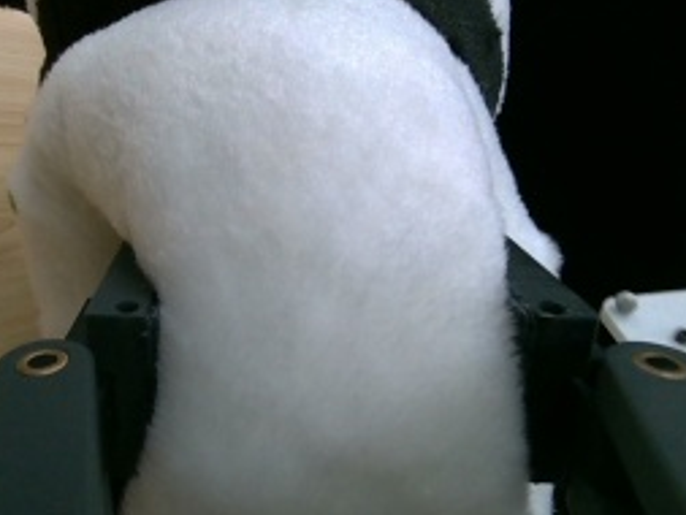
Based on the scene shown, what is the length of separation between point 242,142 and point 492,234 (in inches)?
1.38

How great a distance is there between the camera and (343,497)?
2.89 inches

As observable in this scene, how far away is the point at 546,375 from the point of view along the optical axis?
80 millimetres

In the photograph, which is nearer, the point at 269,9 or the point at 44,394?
the point at 44,394

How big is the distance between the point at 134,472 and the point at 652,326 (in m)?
0.15

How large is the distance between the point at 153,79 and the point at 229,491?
56 mm

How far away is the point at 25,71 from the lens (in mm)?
319

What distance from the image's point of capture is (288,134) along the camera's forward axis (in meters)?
0.08

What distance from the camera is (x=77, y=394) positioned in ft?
0.20

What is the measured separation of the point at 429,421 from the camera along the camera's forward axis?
7.5 centimetres

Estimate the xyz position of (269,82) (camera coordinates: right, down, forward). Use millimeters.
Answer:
(-10, -23, 77)

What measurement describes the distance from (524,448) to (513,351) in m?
0.01

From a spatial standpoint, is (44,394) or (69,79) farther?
(69,79)

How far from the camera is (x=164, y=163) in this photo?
7.7 cm

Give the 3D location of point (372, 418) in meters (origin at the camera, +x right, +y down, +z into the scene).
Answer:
(0.003, 0.020, 0.074)

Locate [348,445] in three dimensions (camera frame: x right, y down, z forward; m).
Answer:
(0.000, 0.023, 0.073)

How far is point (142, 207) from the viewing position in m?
0.08

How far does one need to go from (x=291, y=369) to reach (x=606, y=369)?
3.7 cm

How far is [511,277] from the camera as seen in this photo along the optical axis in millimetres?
87

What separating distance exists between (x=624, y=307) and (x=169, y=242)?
0.14 m
